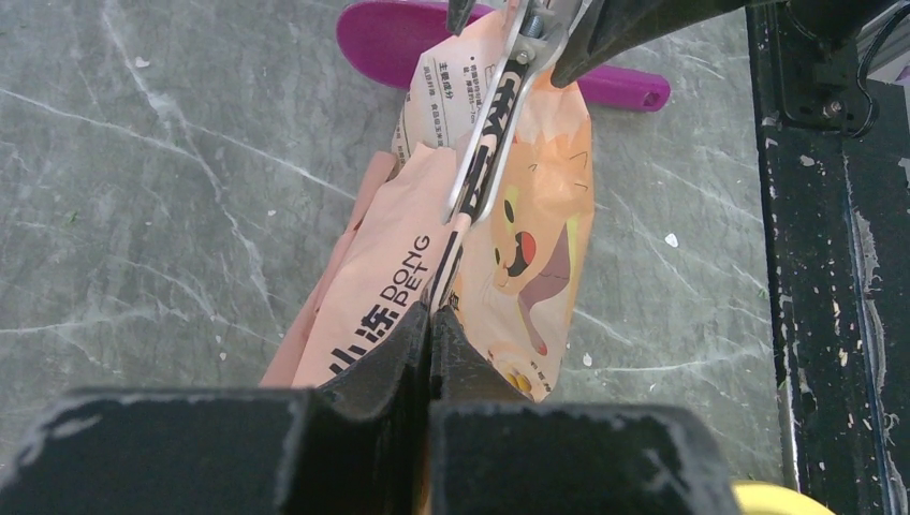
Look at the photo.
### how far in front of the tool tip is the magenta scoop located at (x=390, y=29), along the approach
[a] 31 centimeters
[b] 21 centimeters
[b]

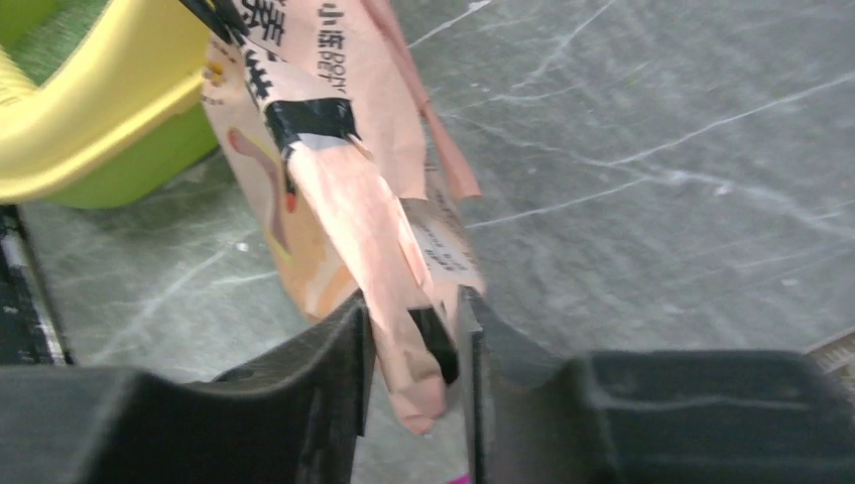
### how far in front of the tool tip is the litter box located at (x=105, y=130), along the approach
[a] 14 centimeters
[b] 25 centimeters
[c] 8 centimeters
[a]

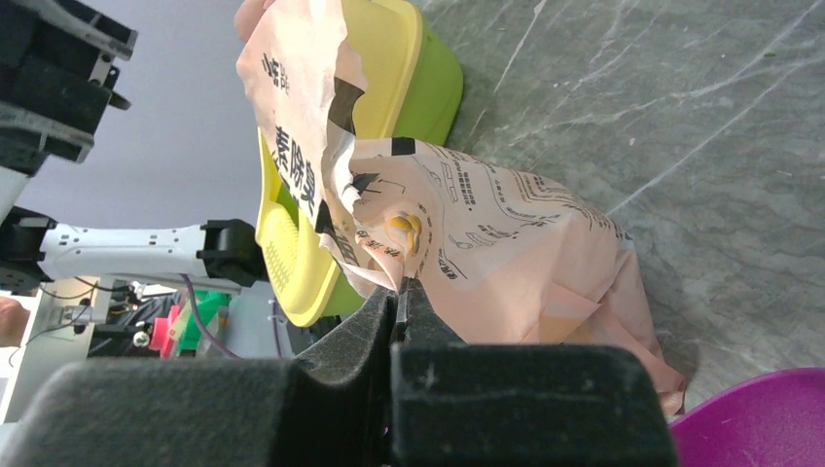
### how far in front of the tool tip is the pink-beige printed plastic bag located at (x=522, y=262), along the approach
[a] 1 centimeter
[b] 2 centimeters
[b]

